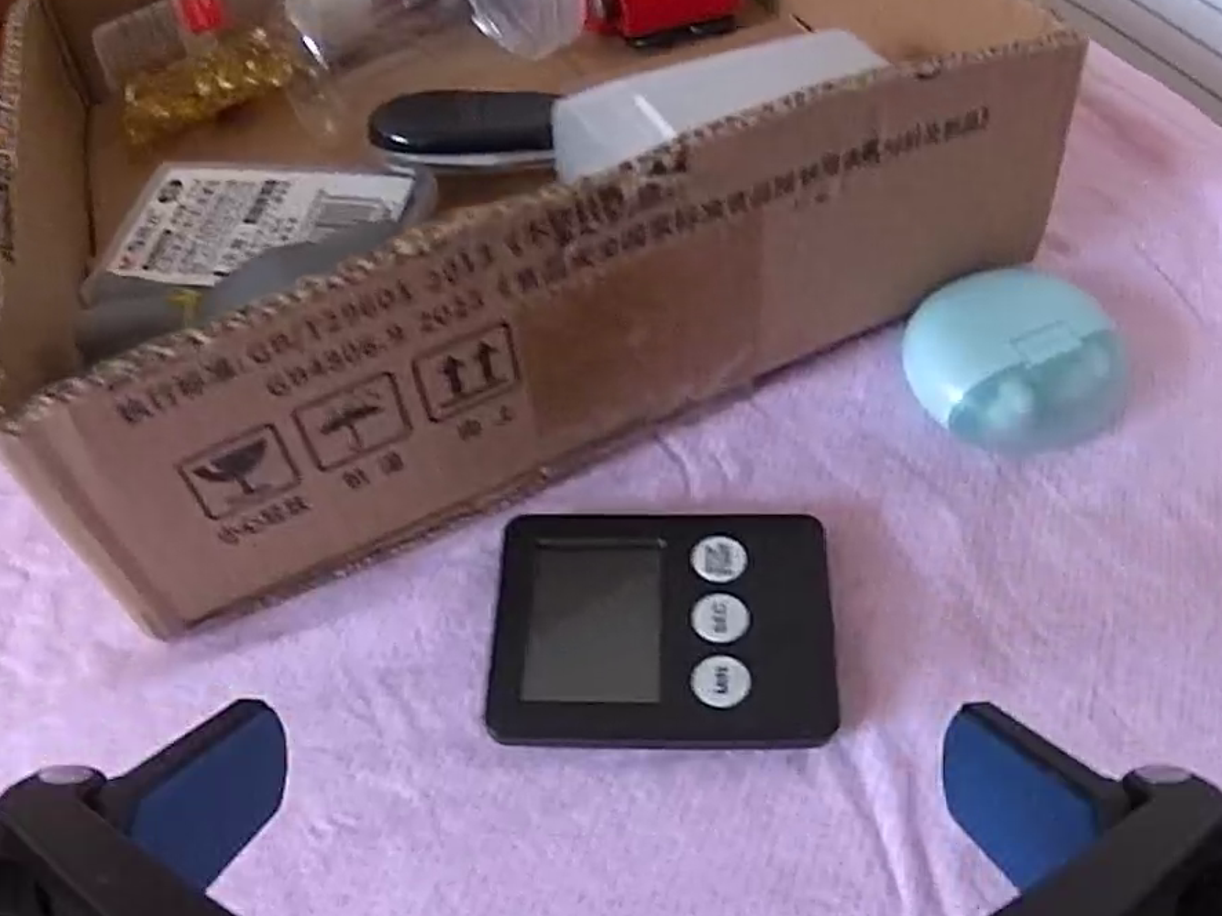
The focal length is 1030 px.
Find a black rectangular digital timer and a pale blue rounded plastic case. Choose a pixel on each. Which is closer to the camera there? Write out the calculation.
Black rectangular digital timer: pixel (662, 632), depth ~ 20.4 cm
Pale blue rounded plastic case: pixel (1014, 363), depth ~ 22.7 cm
Compare the depths: 20.4 < 22.7
Closer: black rectangular digital timer
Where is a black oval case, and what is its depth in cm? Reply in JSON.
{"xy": [462, 128], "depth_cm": 25.9}
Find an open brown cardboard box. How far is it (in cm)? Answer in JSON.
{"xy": [628, 370], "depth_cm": 22.0}
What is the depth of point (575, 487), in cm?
23.5
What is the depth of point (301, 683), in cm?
20.8
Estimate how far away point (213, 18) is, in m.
0.288
